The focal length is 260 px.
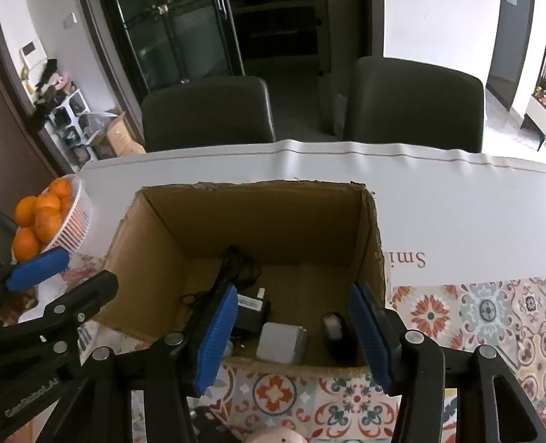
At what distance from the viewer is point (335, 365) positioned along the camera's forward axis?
0.814ft

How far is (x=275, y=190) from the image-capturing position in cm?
22.6

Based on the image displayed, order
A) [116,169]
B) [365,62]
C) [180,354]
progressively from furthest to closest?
[116,169], [365,62], [180,354]

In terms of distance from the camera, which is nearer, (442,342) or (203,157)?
(442,342)

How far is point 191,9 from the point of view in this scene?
976 mm

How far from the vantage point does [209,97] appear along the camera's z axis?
1.750ft

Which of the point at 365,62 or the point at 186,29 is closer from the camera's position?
the point at 365,62

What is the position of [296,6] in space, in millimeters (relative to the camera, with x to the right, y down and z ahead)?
(202, -2299, 2084)

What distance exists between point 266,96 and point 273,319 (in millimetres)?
433

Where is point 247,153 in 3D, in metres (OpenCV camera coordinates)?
(-0.053, -0.136, 0.511)

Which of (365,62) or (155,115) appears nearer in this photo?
(365,62)

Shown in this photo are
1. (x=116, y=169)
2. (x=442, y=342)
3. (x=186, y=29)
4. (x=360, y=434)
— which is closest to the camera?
(x=360, y=434)

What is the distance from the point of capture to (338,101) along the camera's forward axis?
144.2 cm

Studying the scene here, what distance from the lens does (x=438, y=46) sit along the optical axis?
0.833 m

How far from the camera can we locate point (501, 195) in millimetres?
343

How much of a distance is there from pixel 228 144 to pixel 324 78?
3.626 feet

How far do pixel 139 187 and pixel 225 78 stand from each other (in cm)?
30.7

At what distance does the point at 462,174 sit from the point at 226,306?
0.481 metres

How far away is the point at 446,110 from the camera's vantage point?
50.8 cm

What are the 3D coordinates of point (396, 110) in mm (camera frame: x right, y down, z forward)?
(303, -280, 560)

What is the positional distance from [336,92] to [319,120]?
349 mm

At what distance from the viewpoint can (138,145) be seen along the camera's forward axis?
1630 mm
